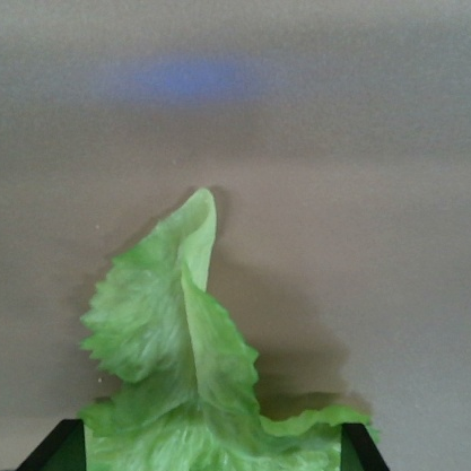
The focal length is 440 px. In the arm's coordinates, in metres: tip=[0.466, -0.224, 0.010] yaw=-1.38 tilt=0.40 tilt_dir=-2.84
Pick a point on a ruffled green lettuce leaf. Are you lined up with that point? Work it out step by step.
Ruffled green lettuce leaf: at (184, 424)
Going straight down, the gripper lands at: (216, 432)
Offset right in the image ≈ -0.011 m
Offset up in the image ≈ 0.004 m
Image right, in the arm's axes = (cos(yaw), sin(yaw)) = (cos(-1.38), sin(-1.38)) = (0.190, -0.982)
Image up, in the arm's axes = (-sin(yaw), cos(yaw)) = (0.982, 0.190)
Move = offset right × image right + offset up × image up = -0.011 × (0.190, -0.982) + 0.004 × (0.982, 0.190) = (0.002, 0.012) m
Goal = tip + move = (0.466, -0.224) + (0.002, 0.012) = (0.468, -0.212) m
Distance to move = √(0.002² + 0.012²) = 0.012 m
Lined up (within 0.02 m)? 0.012 < 0.02, so yes
